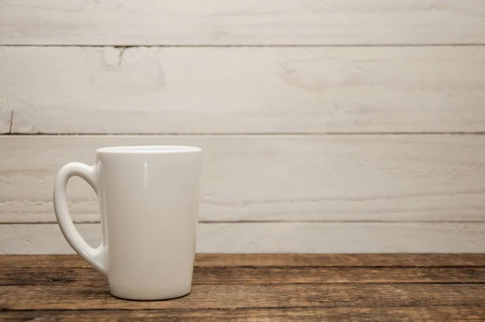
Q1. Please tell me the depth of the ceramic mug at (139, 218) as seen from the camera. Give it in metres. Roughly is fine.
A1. 0.72

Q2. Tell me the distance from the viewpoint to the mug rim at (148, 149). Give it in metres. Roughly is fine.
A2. 0.77

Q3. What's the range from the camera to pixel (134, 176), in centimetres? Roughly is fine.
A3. 71

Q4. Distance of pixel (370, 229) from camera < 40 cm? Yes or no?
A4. No

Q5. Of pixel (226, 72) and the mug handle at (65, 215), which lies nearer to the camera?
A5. mug handle at (65, 215)

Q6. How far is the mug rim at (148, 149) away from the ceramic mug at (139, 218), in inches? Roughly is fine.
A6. 3

